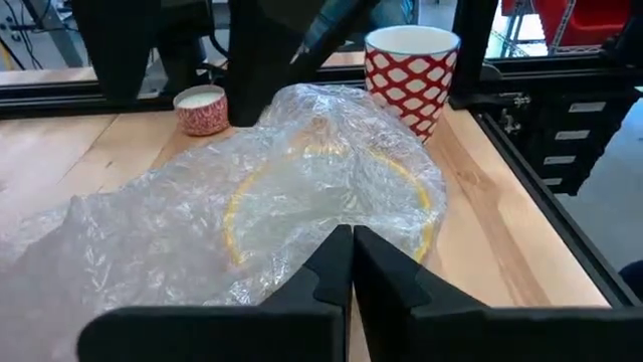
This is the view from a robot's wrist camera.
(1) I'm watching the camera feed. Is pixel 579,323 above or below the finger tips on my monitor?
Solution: below
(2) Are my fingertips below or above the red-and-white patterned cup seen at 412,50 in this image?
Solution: below
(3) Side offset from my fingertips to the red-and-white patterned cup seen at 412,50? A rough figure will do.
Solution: 7 centimeters right
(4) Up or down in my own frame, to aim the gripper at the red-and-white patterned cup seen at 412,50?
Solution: up
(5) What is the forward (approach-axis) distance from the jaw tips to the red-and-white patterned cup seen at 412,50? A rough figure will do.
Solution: 22 centimeters
